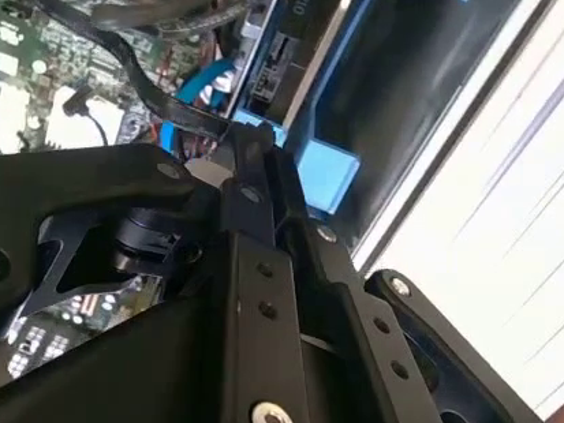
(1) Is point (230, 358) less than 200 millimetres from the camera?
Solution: yes
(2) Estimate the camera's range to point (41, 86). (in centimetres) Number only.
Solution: 33.8
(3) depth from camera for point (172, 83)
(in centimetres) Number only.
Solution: 33.3
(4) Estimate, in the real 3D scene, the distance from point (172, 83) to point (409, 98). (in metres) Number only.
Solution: 0.161
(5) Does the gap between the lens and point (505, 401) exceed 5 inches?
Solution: no
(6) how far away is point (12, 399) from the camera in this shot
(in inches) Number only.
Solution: 2.4
